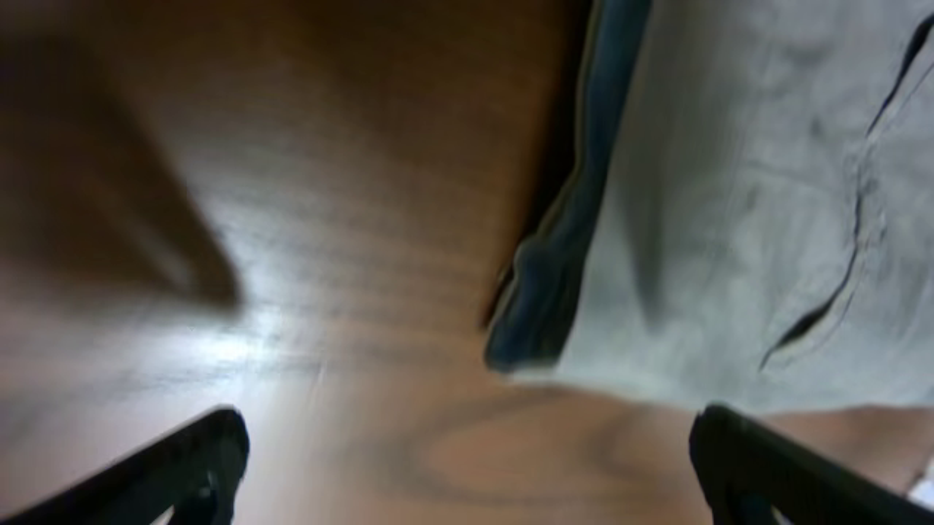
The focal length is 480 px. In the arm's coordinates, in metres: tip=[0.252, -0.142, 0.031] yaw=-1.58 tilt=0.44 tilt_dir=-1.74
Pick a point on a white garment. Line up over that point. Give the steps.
White garment: pixel (766, 223)
Going straight down, the gripper lands at: (401, 315)
Error right in the image ≈ 0.136 m
Error up in the image ≈ 0.005 m
Image right, in the arm's axes = (cos(yaw), sin(yaw)) = (cos(-1.58), sin(-1.58)) = (-0.009, -1.000)
Image up, in the arm's axes = (-sin(yaw), cos(yaw)) = (1.000, -0.009)
Move = error right × image right + error up × image up = 0.136 × (-0.009, -1.000) + 0.005 × (1.000, -0.009) = (0.004, -0.136) m
New position = tip + move = (0.252, -0.142) + (0.004, -0.136) = (0.256, -0.278) m
Length of the move = √(0.004² + (-0.136)²) = 0.136 m
Lined up to begin with (within 0.02 m)? 0.136 ≥ 0.02, so no
